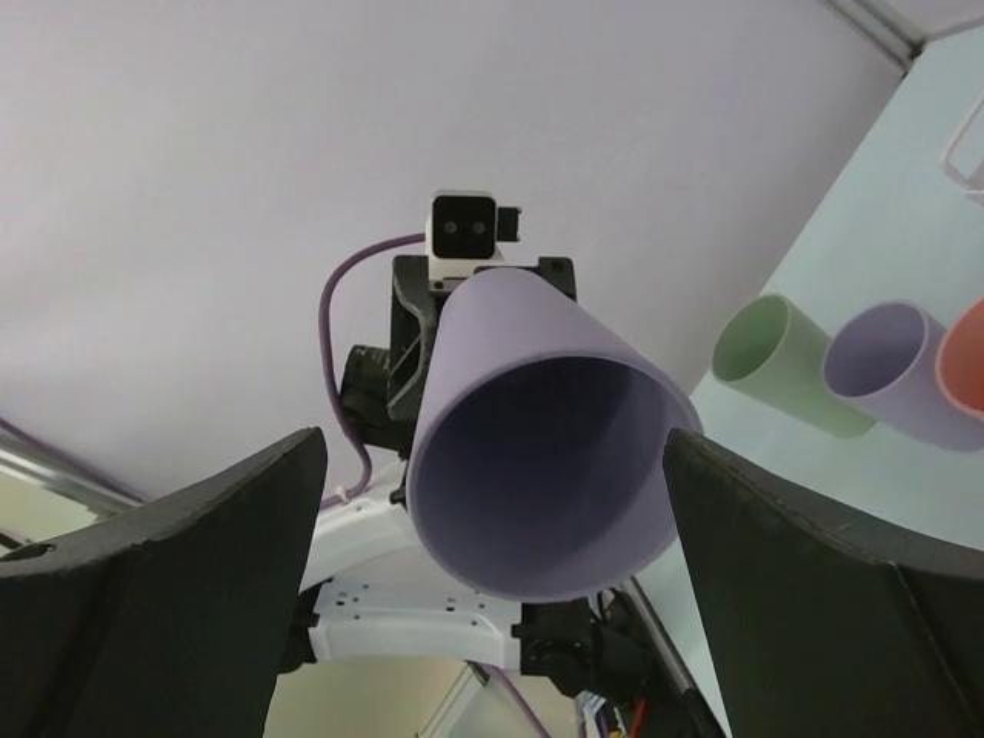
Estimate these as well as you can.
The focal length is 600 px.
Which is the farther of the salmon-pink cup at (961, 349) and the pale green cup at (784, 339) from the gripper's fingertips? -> The pale green cup
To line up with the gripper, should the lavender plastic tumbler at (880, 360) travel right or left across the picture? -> Left
